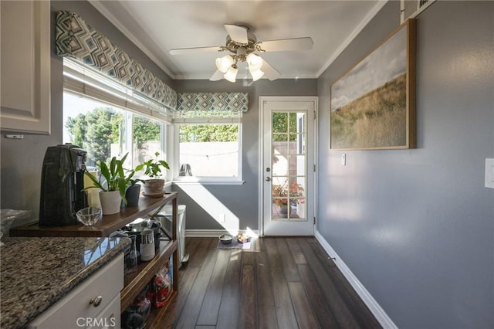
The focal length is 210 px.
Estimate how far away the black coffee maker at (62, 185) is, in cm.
101.3
